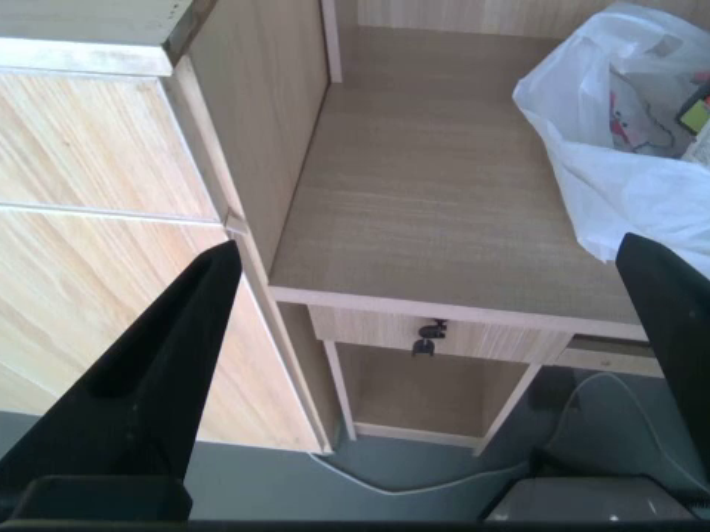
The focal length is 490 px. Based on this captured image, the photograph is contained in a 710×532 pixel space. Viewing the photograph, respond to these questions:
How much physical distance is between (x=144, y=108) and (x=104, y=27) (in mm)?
45

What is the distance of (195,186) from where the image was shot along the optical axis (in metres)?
0.355

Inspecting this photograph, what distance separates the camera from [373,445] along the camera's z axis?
1.054 metres

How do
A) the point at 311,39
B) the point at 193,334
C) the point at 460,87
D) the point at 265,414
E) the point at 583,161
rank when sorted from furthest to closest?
the point at 265,414 > the point at 460,87 > the point at 311,39 > the point at 583,161 > the point at 193,334

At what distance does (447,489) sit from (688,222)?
76.4cm

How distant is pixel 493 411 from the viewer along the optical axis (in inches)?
33.61

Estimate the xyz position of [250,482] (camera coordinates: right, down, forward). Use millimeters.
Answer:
(-213, 448, 1027)

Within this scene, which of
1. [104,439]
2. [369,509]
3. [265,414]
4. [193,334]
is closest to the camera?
[104,439]

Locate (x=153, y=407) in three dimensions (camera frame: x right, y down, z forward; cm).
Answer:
(-3.4, 2.4, 8.7)

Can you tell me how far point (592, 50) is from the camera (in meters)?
0.552

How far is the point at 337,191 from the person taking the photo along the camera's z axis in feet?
1.795

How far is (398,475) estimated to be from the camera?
40.08 inches

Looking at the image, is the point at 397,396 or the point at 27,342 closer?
the point at 27,342

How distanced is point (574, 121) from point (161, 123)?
45.2 cm

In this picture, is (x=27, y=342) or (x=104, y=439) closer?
(x=104, y=439)

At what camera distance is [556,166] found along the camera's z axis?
0.503 meters

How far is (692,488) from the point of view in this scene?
3.169 feet

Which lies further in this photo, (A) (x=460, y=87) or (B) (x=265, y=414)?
(B) (x=265, y=414)

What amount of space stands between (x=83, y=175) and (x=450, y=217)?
13.09 inches

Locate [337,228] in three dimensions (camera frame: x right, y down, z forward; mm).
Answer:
(-17, -38, 518)

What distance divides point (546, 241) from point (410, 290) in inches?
6.01

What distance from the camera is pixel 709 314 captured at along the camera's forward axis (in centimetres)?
9.1

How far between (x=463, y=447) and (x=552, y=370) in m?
0.281
